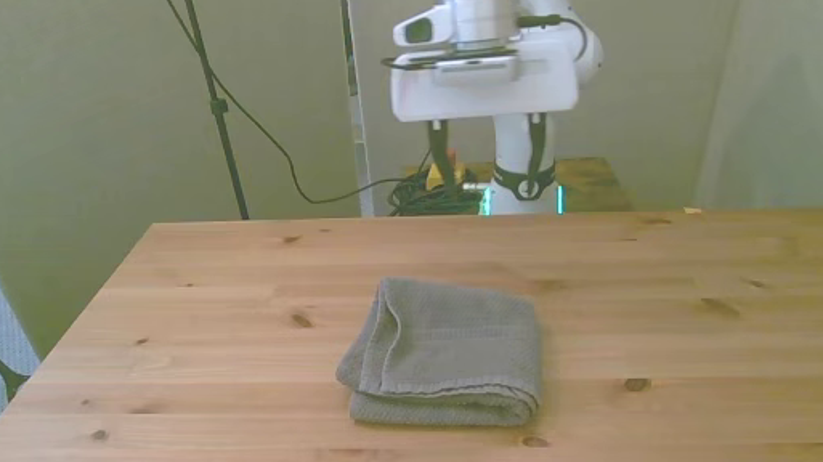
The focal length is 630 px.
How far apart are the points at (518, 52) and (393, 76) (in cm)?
13.4
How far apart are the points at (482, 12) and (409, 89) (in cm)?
11.4
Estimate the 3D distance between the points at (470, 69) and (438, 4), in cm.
7.3
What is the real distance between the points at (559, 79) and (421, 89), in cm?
14.6
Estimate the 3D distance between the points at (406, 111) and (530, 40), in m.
0.15
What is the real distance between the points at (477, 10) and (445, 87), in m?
0.09
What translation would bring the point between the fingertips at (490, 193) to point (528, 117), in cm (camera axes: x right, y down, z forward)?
3.7, -7.6, -5.3
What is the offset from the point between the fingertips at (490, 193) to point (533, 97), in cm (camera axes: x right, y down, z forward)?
3.9, -9.4, -6.9
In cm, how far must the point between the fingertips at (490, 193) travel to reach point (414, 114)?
12.6
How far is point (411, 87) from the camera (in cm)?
68.6
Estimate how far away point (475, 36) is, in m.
0.63
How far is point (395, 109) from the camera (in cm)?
69.8
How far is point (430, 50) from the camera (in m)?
0.66
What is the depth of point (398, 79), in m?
0.68
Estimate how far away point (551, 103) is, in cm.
66.9
